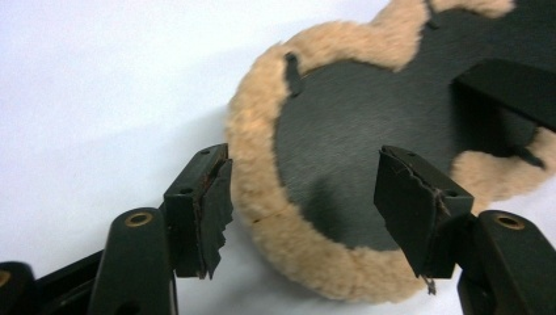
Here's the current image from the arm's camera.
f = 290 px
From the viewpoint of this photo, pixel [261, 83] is twelve centimetres away.
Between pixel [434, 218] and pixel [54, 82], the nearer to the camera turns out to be pixel [434, 218].
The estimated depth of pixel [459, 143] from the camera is fifteen centimetres.
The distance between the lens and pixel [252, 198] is twelve centimetres.
